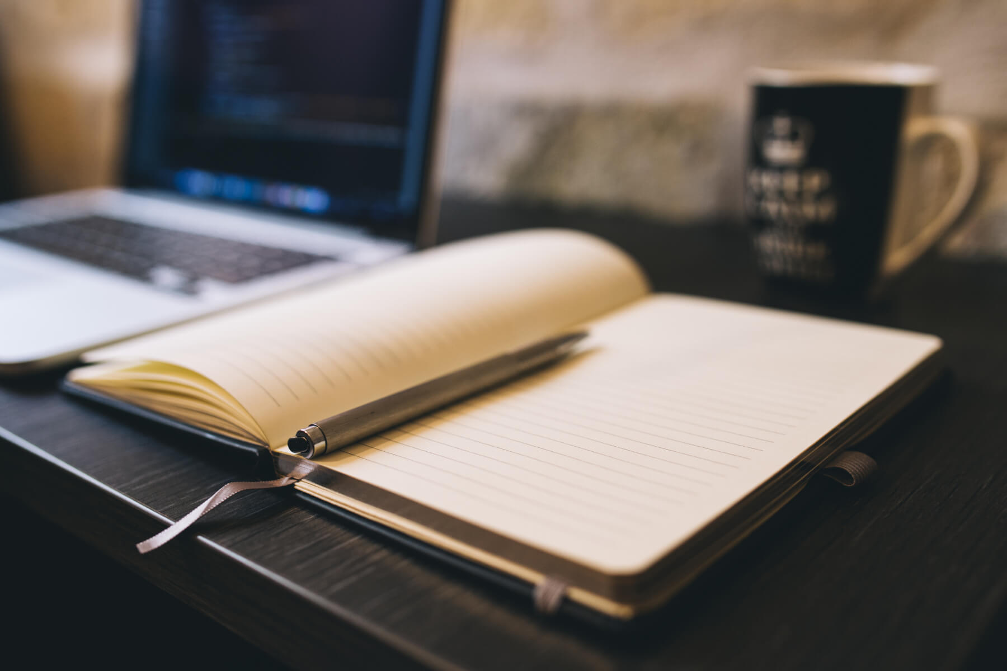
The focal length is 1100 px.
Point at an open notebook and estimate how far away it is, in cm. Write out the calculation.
Pixel: (545, 435)
Edges: (74, 375), (901, 405)
Span in the image = sqrt((901 - 74)**2 + (405 - 375)**2) = 828 px
True span ~ 26.7 cm
Depth = focal length * true span / span in the image = 1100 * 26.7 / 828 = 35.5 cm
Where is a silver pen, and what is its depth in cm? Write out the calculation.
Pixel: (426, 397)
Edges: (289, 448), (585, 335)
Span in the image = sqrt((585 - 289)**2 + (448 - 335)**2) = 317 px
True span ~ 10.1 cm
Depth = focal length * true span / span in the image = 1100 * 10.1 / 317 = 35.0 cm
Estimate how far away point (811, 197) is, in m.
0.49
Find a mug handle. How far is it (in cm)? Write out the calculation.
Pixel: (956, 195)
Edges: (898, 272), (961, 119)
Span in the image = sqrt((961 - 898)**2 + (272 - 119)**2) = 165 px
True span ~ 7.2 cm
Depth = focal length * true span / span in the image = 1100 * 7.2 / 165 = 48.0 cm
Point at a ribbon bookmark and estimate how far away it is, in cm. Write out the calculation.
Pixel: (215, 503)
Edges: (136, 547), (303, 463)
Span in the image = sqrt((303 - 136)**2 + (547 - 463)**2) = 187 px
True span ~ 5.3 cm
Depth = focal length * true span / span in the image = 1100 * 5.3 / 187 = 31.2 cm
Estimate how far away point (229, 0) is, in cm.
66.6
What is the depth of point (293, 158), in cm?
62.6
